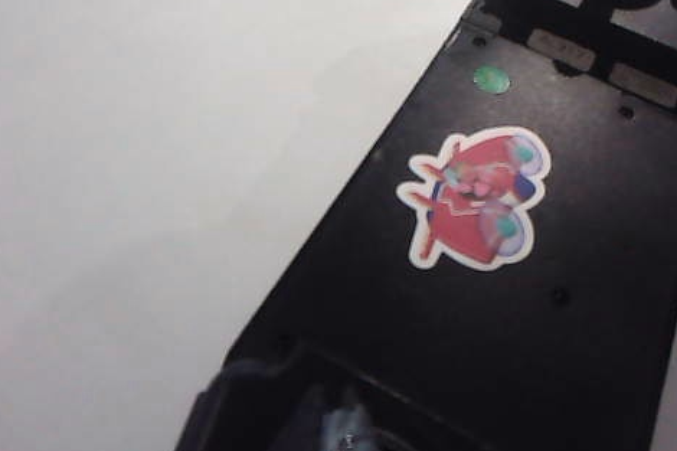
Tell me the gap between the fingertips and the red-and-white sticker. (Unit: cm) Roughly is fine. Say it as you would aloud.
Seven centimetres.
